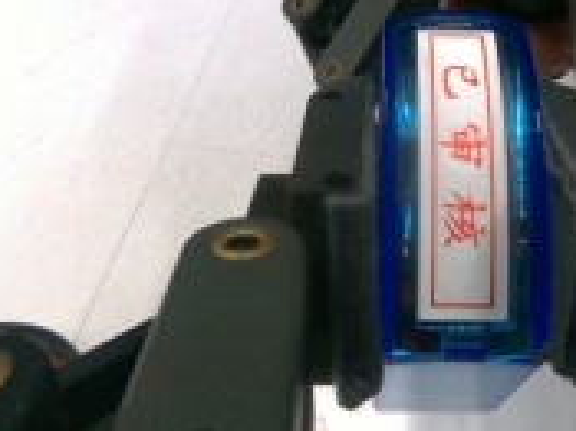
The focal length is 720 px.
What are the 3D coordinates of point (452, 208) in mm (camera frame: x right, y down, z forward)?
(23, -1, 95)

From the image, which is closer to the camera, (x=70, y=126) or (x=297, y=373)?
(x=297, y=373)

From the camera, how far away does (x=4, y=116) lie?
36.6 cm

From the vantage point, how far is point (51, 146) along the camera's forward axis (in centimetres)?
34.9

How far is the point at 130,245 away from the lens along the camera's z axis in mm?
305

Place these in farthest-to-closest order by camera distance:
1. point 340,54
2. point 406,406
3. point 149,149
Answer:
point 149,149 → point 340,54 → point 406,406

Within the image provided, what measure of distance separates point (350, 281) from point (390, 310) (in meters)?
0.01

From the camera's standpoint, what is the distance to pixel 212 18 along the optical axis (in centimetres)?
41.8

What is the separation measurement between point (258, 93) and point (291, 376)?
317 mm

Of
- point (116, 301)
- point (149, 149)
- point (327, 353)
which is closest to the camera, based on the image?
point (327, 353)

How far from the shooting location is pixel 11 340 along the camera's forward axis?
70 mm

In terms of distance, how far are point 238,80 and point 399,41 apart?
0.28 metres

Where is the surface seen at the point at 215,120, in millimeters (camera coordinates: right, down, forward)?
(-34, -46, 357)

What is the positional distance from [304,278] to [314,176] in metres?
0.02

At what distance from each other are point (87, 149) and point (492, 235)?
28.1 centimetres

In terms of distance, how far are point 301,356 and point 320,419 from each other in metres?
0.19

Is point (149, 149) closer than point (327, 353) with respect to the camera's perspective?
No

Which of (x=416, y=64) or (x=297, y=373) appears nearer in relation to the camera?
(x=297, y=373)

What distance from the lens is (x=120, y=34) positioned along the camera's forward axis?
41.1cm

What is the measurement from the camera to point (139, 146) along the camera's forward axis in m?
0.35

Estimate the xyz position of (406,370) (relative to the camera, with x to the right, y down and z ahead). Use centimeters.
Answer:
(1.7, 2.2, 9.9)

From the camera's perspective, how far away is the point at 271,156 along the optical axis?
0.34 meters

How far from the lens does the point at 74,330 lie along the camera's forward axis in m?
0.28
